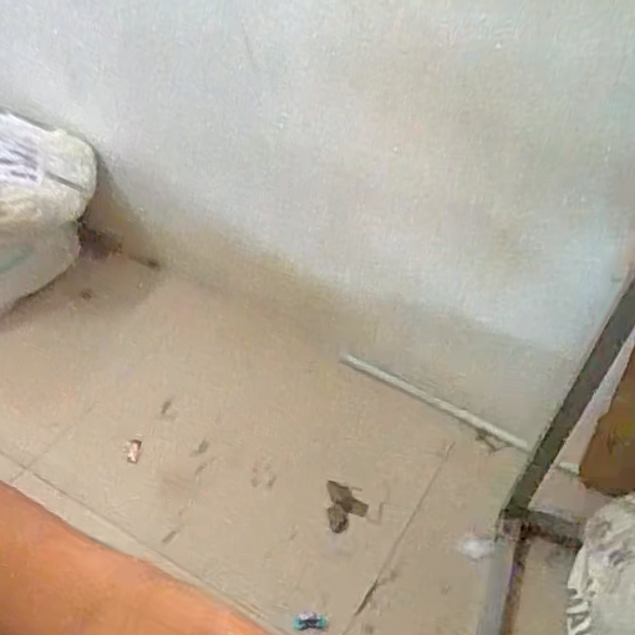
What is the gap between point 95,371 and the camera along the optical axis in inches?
57.06

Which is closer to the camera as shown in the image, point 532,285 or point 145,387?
point 532,285

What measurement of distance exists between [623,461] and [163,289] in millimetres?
930

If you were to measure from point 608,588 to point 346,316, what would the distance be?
660 millimetres

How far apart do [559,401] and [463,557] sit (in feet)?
1.02

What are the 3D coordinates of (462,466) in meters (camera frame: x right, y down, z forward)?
(0.259, 0.270, 1.327)

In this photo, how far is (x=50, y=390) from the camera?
1414 millimetres

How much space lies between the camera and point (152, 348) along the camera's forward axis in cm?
148.2

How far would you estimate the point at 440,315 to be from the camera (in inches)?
52.36

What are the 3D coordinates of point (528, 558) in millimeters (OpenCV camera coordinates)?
(353, 406, 1236)

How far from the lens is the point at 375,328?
4.696 ft

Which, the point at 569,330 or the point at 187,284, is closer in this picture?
the point at 569,330

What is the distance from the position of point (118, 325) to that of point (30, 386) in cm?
21.5

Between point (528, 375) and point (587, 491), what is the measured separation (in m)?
0.24

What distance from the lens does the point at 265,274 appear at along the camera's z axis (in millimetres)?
1513

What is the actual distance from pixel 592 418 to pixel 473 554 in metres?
0.30

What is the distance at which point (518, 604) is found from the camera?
1.22 metres

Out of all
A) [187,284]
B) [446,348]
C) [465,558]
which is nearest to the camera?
[465,558]

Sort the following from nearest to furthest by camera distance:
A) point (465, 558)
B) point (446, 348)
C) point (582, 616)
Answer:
point (582, 616) → point (465, 558) → point (446, 348)

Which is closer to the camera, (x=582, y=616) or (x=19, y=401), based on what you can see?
(x=582, y=616)

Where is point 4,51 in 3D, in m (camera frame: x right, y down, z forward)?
(-0.662, -0.559, 1.545)

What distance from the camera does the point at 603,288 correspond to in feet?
3.56

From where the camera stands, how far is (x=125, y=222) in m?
1.58
